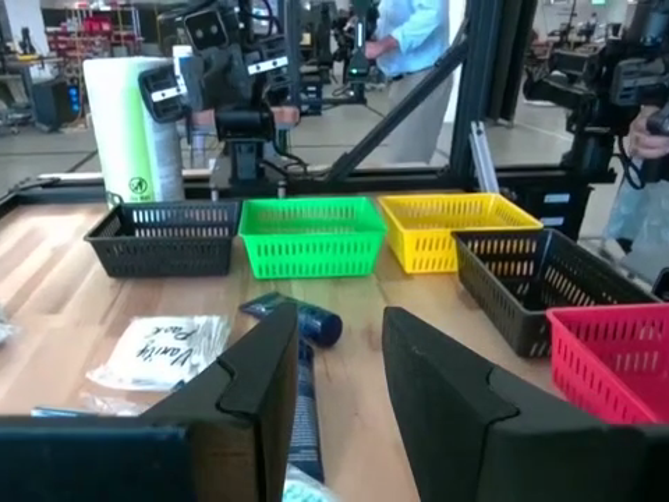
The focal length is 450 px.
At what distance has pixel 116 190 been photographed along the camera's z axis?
2.004ft

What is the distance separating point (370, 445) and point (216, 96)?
1.338ft

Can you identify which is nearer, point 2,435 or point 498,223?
point 2,435

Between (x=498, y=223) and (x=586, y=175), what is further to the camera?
(x=586, y=175)

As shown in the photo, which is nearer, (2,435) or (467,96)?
(2,435)

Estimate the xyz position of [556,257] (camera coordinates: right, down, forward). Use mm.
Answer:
(228, 7, 481)

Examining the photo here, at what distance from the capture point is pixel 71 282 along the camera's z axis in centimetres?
46.9

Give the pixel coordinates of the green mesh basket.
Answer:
(315, 233)

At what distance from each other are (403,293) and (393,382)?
377 millimetres

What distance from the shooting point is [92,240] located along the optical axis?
44.3 cm

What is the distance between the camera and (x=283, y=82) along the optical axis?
0.547 metres

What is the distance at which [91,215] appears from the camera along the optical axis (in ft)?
2.150

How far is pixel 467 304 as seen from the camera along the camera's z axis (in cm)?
45.3

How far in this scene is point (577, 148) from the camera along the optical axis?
0.835 metres

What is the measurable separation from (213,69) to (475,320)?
385 millimetres

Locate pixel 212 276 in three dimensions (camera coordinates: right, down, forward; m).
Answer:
(-0.135, 0.028, 0.489)

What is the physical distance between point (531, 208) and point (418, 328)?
0.829m

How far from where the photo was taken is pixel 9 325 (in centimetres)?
37.8
